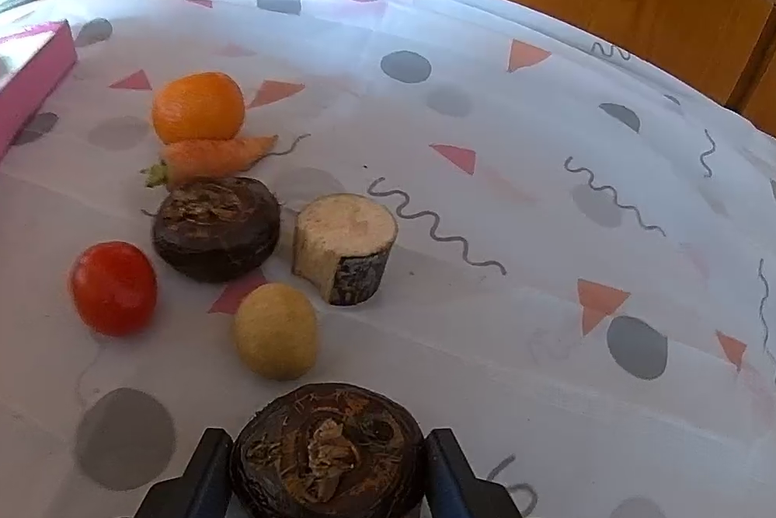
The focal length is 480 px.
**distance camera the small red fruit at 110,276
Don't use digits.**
thirteen centimetres

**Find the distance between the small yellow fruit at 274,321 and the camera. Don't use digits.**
thirteen centimetres

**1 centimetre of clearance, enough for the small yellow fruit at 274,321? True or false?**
false

